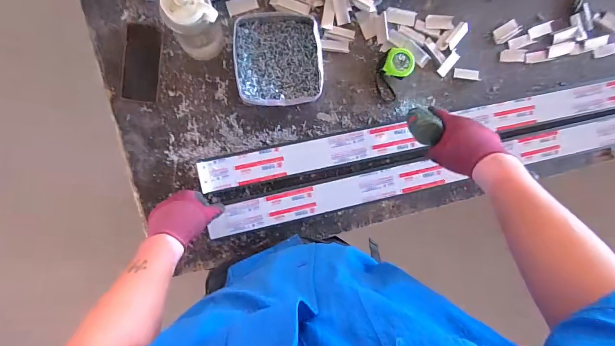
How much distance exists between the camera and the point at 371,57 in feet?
2.508

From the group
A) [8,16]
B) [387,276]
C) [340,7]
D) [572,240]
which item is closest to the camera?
[572,240]

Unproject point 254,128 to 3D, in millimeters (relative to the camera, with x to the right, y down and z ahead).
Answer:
(-121, -101, 750)

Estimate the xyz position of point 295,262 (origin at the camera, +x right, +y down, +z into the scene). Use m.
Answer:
(-0.018, 0.132, 0.483)

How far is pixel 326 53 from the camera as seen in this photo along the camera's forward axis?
0.760 metres

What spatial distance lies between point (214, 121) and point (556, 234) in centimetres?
64.1

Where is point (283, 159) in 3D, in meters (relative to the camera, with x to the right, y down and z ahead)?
(-0.053, -0.031, 0.732)

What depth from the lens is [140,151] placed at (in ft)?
2.361

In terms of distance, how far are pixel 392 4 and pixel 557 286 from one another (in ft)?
2.163

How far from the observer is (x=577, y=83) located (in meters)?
0.797

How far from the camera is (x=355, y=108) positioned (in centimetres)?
77.0

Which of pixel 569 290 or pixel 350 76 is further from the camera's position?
pixel 350 76

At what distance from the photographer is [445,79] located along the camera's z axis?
0.788 metres

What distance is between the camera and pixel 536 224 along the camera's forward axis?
1.381 ft

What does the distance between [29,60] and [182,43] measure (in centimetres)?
85.3

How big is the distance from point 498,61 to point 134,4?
846 millimetres

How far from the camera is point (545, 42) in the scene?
2.646 ft

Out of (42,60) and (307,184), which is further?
(42,60)

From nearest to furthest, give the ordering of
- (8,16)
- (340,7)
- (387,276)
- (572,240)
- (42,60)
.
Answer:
(572,240), (387,276), (340,7), (8,16), (42,60)

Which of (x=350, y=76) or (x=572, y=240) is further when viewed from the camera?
(x=350, y=76)

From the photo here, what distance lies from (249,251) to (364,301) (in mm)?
453

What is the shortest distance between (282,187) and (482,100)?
52.5 centimetres

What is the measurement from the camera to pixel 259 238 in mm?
765
